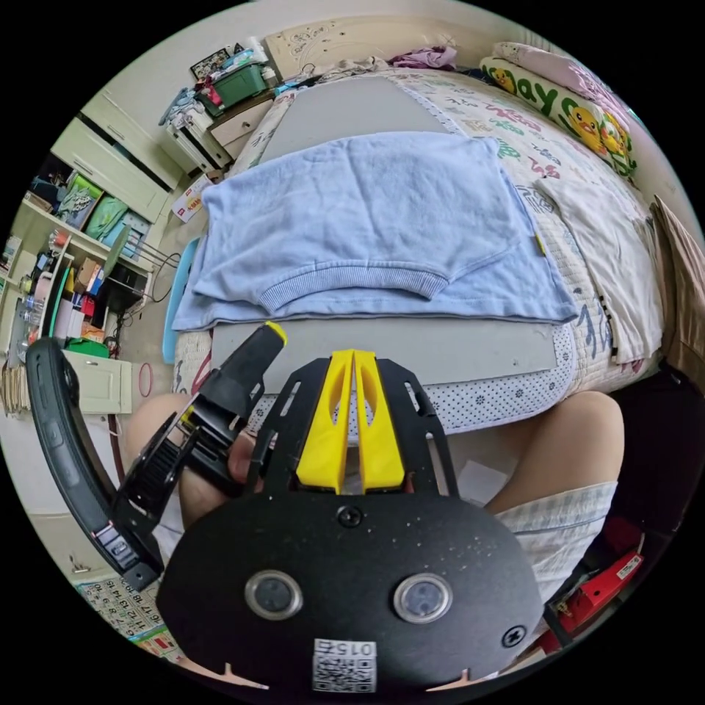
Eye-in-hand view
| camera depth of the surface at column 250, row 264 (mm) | 272 |
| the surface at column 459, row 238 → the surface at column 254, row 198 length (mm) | 390 |
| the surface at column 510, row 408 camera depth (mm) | 225 |
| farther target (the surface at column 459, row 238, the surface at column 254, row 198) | surface at column 254, row 198 |
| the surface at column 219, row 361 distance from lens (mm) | 298 |
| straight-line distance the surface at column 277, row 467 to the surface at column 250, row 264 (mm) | 306 |
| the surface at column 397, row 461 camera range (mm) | 63 |
